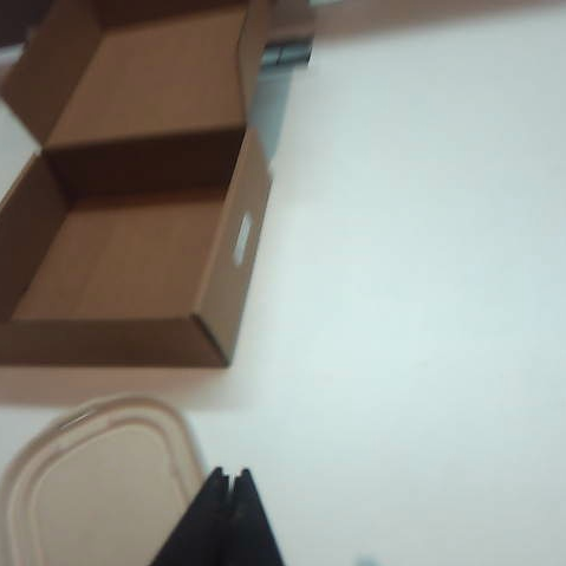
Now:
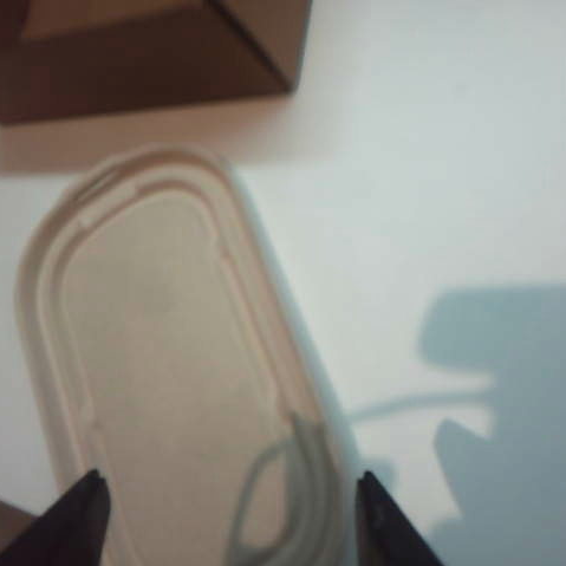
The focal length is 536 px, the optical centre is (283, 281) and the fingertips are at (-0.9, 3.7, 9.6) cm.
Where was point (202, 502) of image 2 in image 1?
out of view
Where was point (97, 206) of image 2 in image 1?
[74, 433]
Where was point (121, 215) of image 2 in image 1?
[93, 440]
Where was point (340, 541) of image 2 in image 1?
out of view
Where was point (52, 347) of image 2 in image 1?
[17, 546]
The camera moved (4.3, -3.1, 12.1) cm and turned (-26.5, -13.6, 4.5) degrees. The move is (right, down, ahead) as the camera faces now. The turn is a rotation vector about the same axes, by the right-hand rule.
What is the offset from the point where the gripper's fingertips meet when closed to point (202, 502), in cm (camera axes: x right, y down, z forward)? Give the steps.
Same point in image 1: out of view, so can't triangulate
Depth ≈ 19.7 cm
Right of the camera = (x - centre x) × depth / focal length = (202 - 283) × 19.7 / 536 = -3.0 cm
Down from the camera = (y - centre y) × depth / focal length = (502 - 281) × 19.7 / 536 = 8.1 cm
From the fingertips = (right, down, depth) - fingertips = (-3.0, 8.1, 19.7) - (-0.9, 3.7, 9.6) = (-2.1, 4.4, 10.1) cm
Is that point where the fingertips would close? no
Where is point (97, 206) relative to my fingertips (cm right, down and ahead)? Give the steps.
Same point in image 1: (74, 433)
Lens distortion: small
Corrected for the turn = (74, 433) rotated by (26.5, 13.6, -4.5) degrees = (217, 188)
Parallax in x = 217 - 97 = 120 px
Pixels from centre = 217 - 283 = -66 px
Depth = (focal length × move right - pixels from centre × move ahead) / parallax = (536 × 4.3 - (-66) × 12.1) / 120 = (2304.8 - (-798.6)) / 120 = 3103.4 / 120 = 25.9 cm
Right of the camera = (x - centre x) × depth / focal length = (97 - 283) × 25.9 / 536 = -9.0 cm
Down from the camera = (y - centre y) × depth / focal length = (206 - 281) × 25.9 / 536 = -3.6 cm
From the fingertips = (right, down, depth) - fingertips = (-9.0, -3.6, 25.9) - (-0.9, 3.7, 9.6) = (-8.1, -7.3, 16.3) cm
Is that point where the fingertips would close? no
